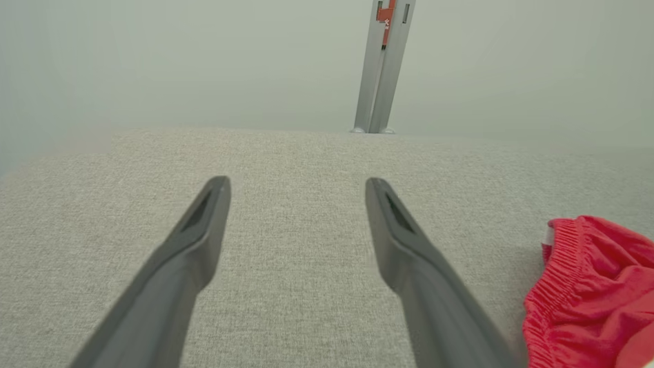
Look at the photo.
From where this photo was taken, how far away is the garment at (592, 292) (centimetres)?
21.7 centimetres
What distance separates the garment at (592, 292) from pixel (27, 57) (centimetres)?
90.9 centimetres
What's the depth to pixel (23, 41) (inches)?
22.7 inches
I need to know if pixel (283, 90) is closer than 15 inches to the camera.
no
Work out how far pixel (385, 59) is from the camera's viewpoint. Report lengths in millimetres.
699 millimetres
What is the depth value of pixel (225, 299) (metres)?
0.215 metres
